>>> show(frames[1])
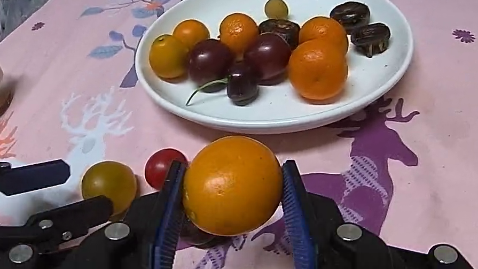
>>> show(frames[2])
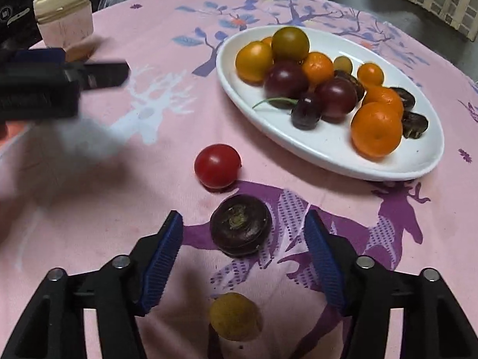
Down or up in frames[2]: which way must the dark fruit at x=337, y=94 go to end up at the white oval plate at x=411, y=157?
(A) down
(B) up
A
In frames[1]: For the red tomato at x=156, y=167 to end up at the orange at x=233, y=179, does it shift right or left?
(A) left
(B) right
B
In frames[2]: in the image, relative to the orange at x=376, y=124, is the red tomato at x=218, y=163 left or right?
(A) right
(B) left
B
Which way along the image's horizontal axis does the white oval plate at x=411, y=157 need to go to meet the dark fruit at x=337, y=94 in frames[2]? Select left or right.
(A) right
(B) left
B
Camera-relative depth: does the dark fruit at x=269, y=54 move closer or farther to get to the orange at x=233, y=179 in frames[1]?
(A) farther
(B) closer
B
